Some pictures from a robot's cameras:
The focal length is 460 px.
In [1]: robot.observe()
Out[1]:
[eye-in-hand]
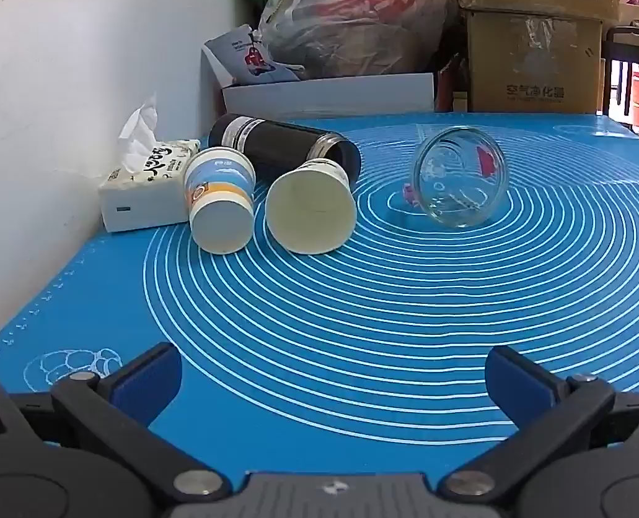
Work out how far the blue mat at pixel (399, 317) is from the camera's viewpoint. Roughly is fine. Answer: 11in.
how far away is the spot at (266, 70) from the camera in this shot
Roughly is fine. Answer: 28in.
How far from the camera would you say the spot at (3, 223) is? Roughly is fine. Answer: 13in.
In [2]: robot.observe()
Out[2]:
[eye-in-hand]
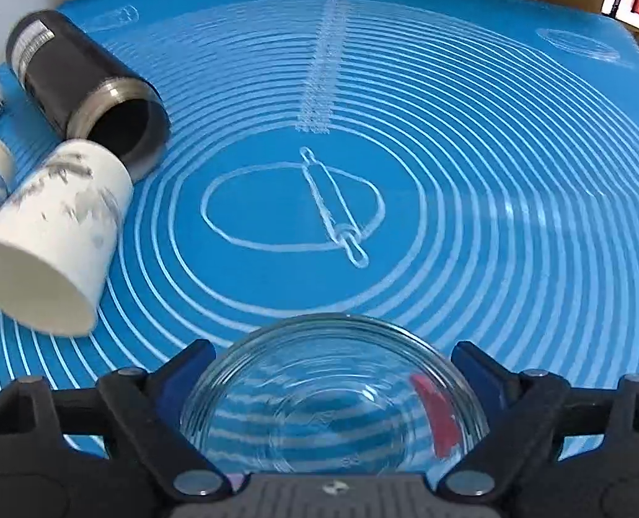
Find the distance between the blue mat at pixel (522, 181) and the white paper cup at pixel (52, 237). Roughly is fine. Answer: 10in.
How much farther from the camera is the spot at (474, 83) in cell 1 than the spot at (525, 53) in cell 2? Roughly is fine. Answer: 15in.
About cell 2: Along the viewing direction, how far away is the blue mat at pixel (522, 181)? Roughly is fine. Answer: 10in.
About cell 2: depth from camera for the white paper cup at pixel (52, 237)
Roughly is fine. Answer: 6in.
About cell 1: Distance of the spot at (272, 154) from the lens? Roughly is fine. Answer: 18in.
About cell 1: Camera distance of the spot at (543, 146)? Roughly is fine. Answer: 21in.
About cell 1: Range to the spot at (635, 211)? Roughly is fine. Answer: 14in.
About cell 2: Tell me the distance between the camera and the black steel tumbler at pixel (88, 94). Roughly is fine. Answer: 8in.
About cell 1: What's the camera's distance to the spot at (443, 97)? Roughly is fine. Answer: 28in.
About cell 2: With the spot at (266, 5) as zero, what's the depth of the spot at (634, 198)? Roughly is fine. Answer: -6in.
